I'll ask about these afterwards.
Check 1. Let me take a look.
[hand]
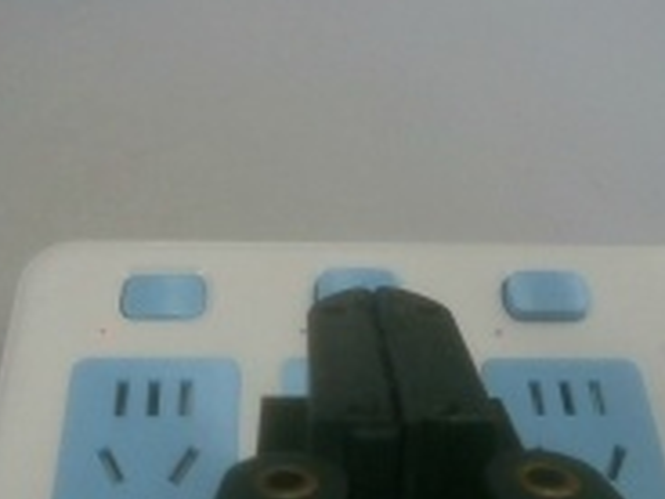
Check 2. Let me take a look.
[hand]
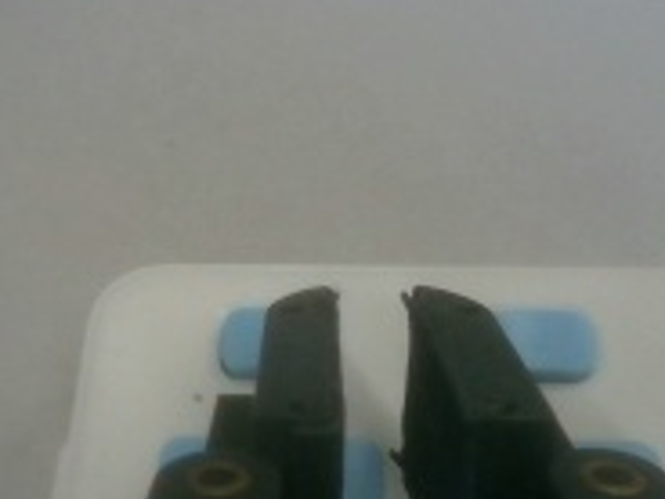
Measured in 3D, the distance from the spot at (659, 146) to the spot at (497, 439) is 136 mm.
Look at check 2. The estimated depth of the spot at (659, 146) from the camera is 186 mm.
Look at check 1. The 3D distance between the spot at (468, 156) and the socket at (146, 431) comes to 135 mm.
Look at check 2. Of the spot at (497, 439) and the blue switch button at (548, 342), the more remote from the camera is the blue switch button at (548, 342).
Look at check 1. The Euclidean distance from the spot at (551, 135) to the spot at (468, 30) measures 52 mm.
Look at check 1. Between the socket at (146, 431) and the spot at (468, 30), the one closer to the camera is the socket at (146, 431).
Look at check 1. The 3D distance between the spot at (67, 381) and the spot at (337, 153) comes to 113 mm.
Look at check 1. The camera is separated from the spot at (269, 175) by 231 mm.
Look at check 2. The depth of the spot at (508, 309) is 131 mm.
